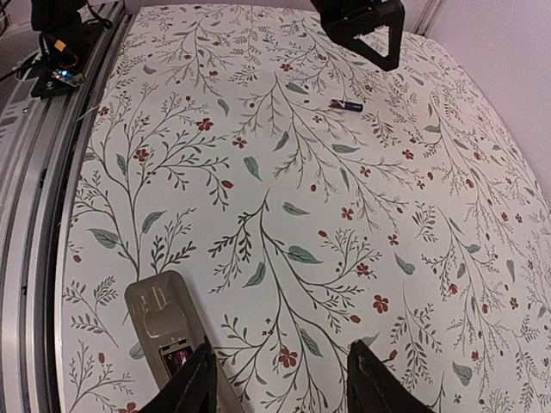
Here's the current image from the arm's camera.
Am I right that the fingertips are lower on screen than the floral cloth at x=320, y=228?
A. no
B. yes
B.
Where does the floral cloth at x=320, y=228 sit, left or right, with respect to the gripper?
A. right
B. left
A.
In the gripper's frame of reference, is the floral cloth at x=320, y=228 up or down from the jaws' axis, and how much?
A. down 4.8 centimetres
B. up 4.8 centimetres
A.
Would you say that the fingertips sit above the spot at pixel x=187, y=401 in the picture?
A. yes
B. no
A.
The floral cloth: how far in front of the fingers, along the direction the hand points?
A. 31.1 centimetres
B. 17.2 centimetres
B.
